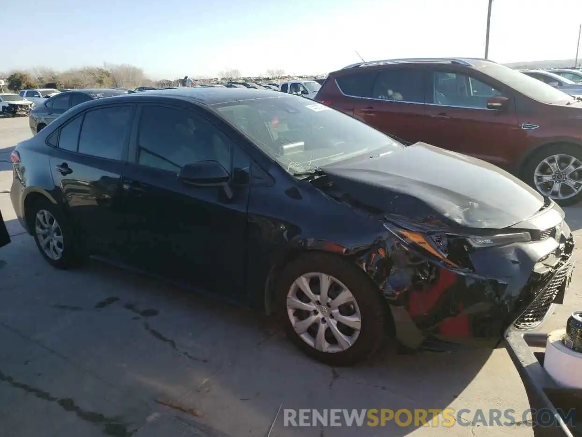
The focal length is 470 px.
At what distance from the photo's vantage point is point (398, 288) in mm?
2473

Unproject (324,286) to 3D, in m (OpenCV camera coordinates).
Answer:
(0.20, 0.39, 2.72)

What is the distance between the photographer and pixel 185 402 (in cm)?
264

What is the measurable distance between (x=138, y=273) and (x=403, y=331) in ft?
7.28

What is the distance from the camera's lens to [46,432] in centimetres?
244

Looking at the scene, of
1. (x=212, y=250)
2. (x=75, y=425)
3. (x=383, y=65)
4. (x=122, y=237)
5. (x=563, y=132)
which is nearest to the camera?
(x=75, y=425)

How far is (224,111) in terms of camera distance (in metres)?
3.33

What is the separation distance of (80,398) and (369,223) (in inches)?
75.8

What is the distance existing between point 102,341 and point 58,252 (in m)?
1.58

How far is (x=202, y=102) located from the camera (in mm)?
3414

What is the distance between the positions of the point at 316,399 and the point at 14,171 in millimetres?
3923

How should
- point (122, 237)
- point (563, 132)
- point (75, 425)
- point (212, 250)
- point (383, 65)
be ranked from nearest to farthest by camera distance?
point (75, 425) → point (212, 250) → point (122, 237) → point (563, 132) → point (383, 65)

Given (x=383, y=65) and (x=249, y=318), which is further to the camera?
(x=383, y=65)

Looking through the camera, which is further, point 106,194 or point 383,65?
point 383,65

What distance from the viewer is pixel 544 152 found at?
588 cm

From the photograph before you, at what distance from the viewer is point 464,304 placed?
2.41 m

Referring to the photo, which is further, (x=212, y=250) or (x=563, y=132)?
(x=563, y=132)

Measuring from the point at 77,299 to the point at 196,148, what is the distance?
1.74m

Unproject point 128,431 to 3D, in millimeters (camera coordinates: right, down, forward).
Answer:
(-842, 1103, 2425)

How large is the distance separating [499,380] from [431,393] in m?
0.43

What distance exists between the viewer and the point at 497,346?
8.18ft

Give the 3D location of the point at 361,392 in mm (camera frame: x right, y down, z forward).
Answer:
(402, 987, 2651)

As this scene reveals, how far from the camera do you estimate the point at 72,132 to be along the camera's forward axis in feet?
13.9
